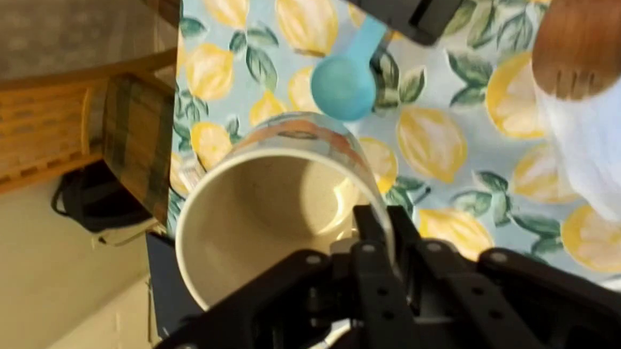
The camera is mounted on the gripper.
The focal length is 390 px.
What's the range from the camera to the spot at pixel 75,73? Answer: Roughly 0.979 metres.
What's the range from the camera to the spot at pixel 513,234? Answer: Roughly 0.398 metres.
What's the range from the camera to the spot at pixel 468,172? Answer: Roughly 0.393 metres.
